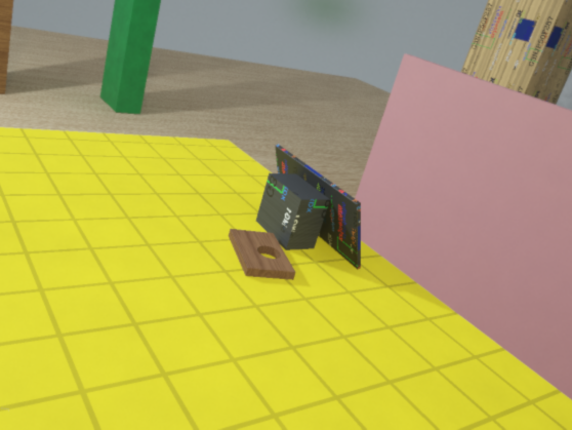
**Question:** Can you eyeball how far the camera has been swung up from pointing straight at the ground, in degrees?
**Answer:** 68

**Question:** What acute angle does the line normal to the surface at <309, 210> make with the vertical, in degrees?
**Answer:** 90

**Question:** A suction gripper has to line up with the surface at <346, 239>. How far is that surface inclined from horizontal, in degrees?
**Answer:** 67

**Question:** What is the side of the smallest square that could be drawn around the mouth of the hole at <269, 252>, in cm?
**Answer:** 2.5

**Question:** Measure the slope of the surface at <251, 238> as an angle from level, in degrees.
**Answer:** 0

